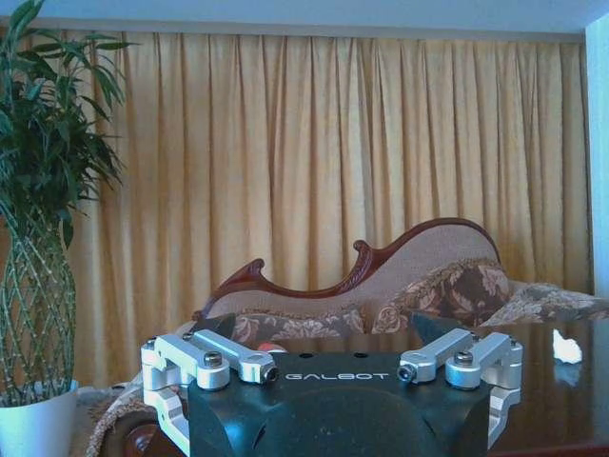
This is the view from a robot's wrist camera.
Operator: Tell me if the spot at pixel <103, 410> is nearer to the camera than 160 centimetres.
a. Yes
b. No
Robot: b.
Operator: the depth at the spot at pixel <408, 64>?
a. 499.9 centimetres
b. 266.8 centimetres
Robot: b.
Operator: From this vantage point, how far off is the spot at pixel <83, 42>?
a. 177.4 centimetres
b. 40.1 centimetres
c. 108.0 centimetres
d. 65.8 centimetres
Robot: a.
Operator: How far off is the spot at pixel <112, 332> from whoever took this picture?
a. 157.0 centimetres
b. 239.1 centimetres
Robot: b.
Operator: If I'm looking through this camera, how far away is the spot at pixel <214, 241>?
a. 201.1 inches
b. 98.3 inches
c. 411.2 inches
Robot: b.
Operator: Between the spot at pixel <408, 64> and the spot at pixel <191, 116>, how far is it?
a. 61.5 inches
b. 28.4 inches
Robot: a.
